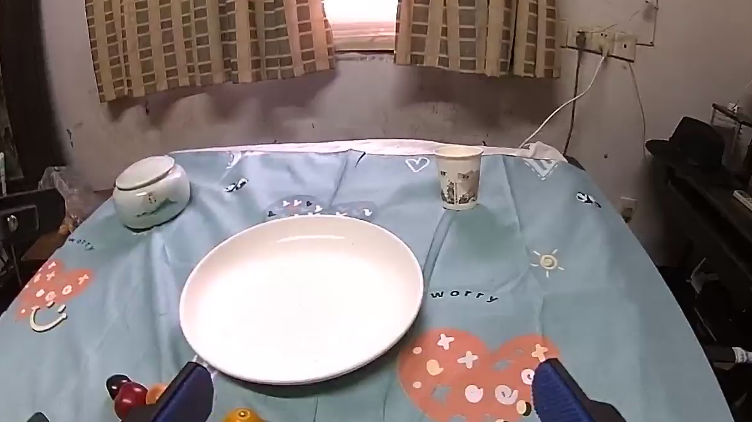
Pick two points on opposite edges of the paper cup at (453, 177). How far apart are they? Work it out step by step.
Actual span ≈ 5.8 cm
Edges: (438, 177), (479, 177)
Span in the image = 479 - 438 = 41 px
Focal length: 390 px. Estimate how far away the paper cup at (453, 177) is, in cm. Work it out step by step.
Distance from the camera = focal length × actual span / span in the image = 390 × 5.8 / 41 = 55.2 cm
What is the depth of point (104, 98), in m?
1.070
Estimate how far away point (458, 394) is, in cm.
31.2
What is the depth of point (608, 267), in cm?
40.9
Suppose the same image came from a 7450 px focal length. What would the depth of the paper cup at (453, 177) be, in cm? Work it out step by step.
Distance from the camera = focal length × actual span / span in the image = 7450 × 5.8 / 41 = 1053.9 cm
